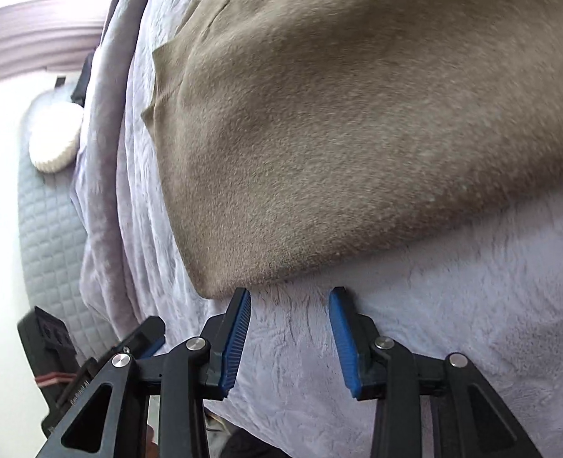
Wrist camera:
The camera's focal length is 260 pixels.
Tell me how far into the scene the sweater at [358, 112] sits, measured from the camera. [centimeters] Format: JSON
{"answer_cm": 8.0}

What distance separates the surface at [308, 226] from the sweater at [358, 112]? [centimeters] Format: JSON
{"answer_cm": 4.7}

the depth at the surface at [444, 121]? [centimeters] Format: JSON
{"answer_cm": 5.7}

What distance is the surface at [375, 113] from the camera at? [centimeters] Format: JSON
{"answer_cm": 7.5}

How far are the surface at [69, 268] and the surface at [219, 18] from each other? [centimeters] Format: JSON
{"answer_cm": 123.3}

